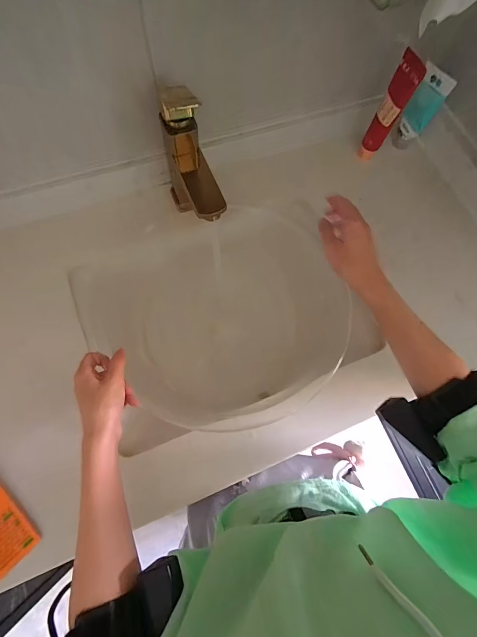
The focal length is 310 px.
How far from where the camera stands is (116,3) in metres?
0.331

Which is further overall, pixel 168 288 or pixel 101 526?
pixel 168 288

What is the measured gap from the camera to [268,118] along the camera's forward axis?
0.520 meters

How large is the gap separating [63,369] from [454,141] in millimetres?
767

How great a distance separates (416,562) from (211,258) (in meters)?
0.463

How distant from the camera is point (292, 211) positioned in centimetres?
54.3

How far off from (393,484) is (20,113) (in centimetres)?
73.0

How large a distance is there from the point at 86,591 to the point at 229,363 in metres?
0.302

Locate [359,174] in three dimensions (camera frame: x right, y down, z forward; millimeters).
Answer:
(234, -277, 599)

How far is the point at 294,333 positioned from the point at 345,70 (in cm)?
40.9

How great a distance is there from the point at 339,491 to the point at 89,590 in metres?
0.292

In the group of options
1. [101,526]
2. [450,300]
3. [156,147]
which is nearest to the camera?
[101,526]

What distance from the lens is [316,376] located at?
436mm

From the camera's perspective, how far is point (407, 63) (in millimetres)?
448

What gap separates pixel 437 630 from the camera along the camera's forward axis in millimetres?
175

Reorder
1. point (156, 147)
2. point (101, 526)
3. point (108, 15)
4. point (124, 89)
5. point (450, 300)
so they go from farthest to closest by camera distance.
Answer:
point (450, 300) → point (156, 147) → point (124, 89) → point (108, 15) → point (101, 526)

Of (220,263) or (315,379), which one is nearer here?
(315,379)

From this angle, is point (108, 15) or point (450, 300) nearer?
point (108, 15)

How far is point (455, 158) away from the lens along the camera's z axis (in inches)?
22.18

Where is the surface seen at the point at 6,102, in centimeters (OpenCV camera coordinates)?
(-27.9, -25.9, 37.3)

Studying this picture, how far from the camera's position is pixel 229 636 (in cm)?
20.9

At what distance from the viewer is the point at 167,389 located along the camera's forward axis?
469mm

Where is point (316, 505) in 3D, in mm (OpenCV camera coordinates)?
(96, 229, 380)
